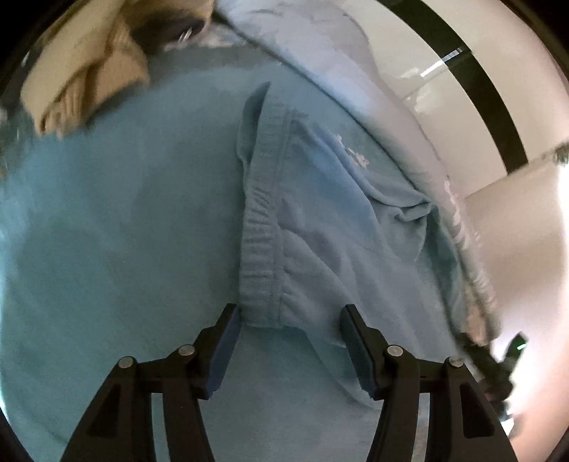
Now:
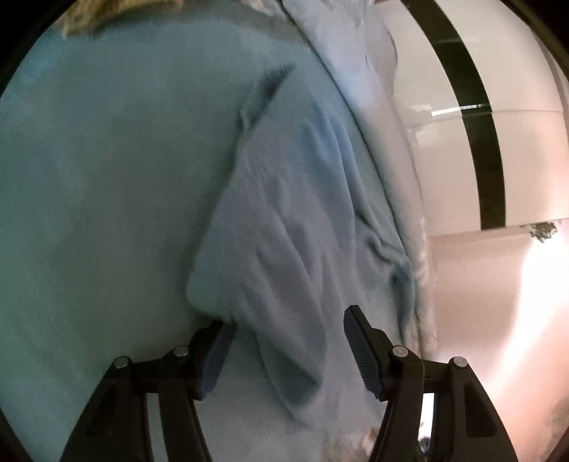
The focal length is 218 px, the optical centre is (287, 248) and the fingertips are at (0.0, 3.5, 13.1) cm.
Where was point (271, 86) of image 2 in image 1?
[255, 114]
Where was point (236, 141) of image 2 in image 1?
[242, 177]
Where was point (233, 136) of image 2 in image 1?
[239, 172]
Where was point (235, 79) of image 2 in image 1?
[223, 121]
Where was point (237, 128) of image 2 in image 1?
[239, 164]
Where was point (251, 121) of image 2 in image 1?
[247, 157]
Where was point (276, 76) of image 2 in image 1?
[256, 103]
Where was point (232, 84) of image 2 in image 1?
[223, 127]
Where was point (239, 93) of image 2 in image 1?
[232, 133]
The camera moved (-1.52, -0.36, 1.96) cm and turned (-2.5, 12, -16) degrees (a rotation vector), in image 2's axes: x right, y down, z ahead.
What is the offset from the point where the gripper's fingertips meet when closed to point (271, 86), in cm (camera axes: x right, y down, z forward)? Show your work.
In image 1: (255, 114)
Lens distortion: too large to triangulate
Depth by eye ≈ 18.1 cm
Right of the camera ≈ -1.6 cm
Down from the camera ≈ -16.8 cm
From the fingertips = (right, down, depth) - fingertips = (-1.6, -16.8, 18.1) - (0.0, 3.5, 13.1) = (-1.6, -20.3, 5.0) cm
Is that point where the fingertips would close? no
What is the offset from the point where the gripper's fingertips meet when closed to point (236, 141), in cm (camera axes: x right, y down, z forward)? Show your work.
In image 1: (242, 177)
Lens distortion: too large to triangulate
Depth by eye ≈ 13.8 cm
Right of the camera ≈ -3.6 cm
Down from the camera ≈ -7.5 cm
From the fingertips = (right, down, depth) - fingertips = (-3.6, -7.5, 13.8) - (0.0, 3.5, 13.1) = (-3.6, -11.0, 0.7) cm
Is that point where the fingertips would close? no
